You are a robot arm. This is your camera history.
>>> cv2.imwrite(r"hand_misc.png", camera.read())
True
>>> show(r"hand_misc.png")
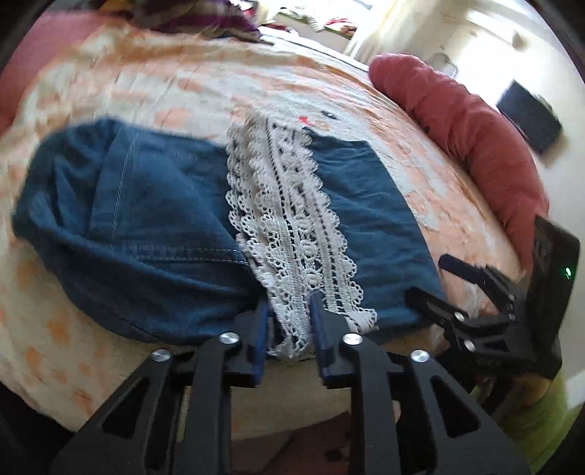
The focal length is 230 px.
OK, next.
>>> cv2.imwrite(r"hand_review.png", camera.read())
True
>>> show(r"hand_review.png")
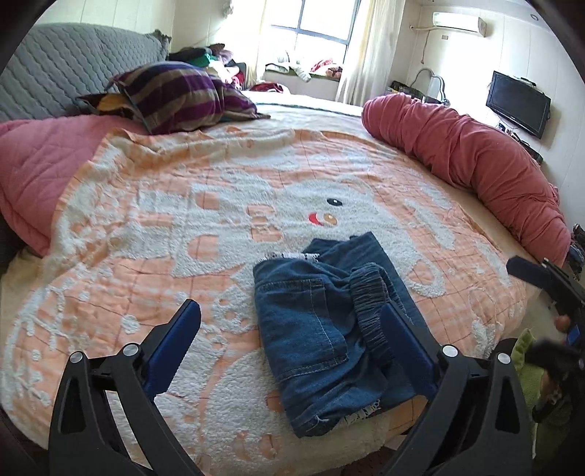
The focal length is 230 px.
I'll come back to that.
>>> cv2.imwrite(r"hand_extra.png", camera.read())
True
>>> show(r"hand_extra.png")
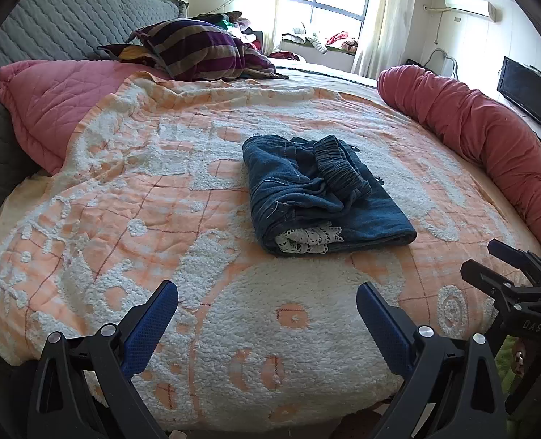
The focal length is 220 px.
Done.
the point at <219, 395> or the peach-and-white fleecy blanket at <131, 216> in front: The point at <219, 395>.
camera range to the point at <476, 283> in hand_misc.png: 170 mm.
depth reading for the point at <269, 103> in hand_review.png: 1116 mm.
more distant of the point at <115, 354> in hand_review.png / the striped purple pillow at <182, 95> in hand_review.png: The striped purple pillow at <182, 95> in hand_review.png.
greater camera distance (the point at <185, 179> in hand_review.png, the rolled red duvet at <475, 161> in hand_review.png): The rolled red duvet at <475, 161> in hand_review.png.
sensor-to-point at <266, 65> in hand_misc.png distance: 426 mm.
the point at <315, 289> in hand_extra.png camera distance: 184 mm.
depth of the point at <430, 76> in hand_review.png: 2116 mm.
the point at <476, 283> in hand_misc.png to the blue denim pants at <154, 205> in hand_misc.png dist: 280 mm.
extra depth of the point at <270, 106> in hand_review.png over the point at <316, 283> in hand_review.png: 859 mm.
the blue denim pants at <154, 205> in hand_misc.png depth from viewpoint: 101 mm.
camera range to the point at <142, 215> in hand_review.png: 324 mm.
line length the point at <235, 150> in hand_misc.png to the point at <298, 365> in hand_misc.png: 163 mm.
